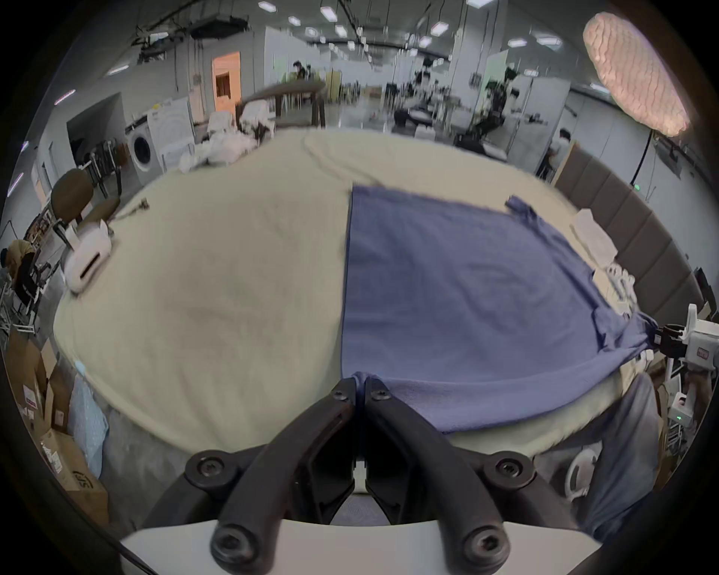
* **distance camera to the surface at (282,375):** 18.7 centimetres
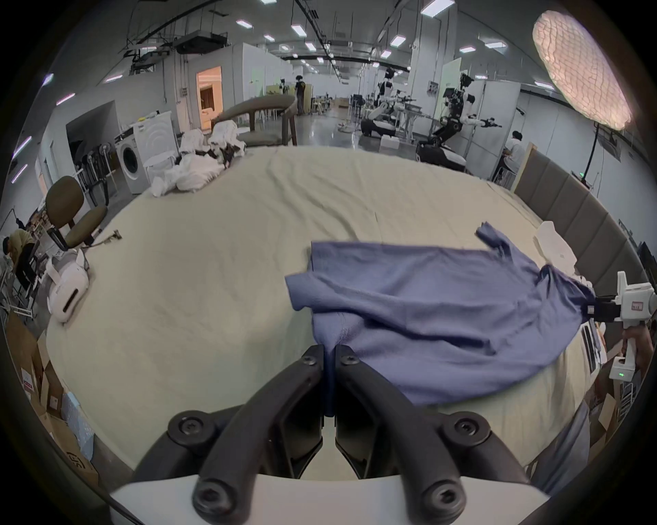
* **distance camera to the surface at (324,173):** 58.5 centimetres
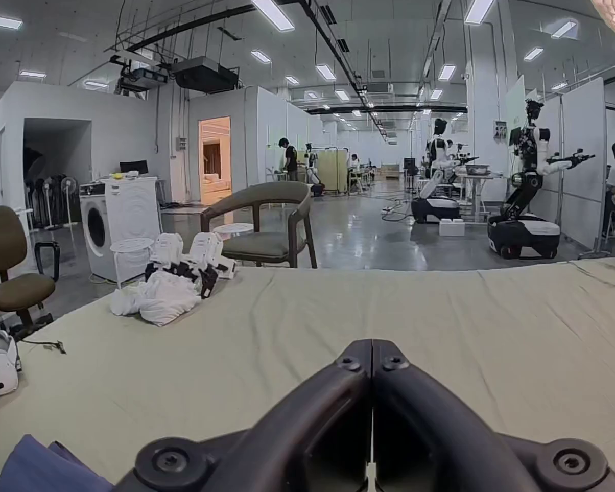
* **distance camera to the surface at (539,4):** 334.9 centimetres
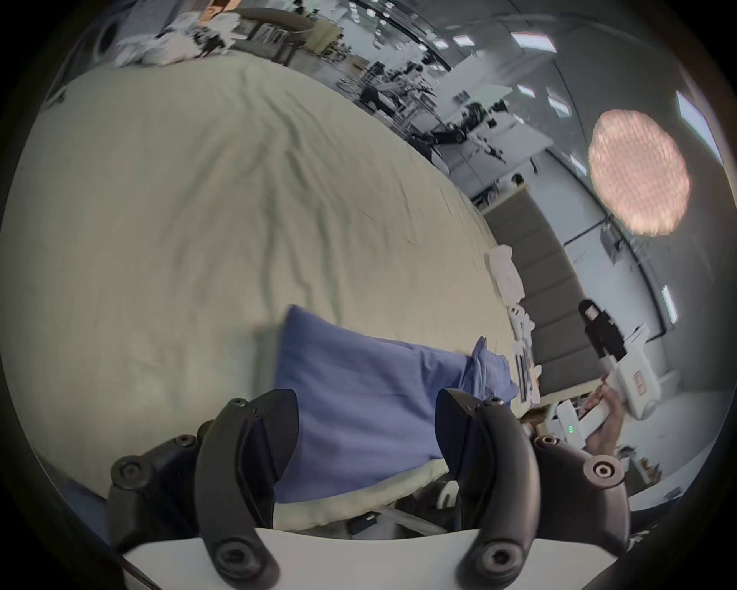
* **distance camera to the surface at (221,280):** 14.8 centimetres
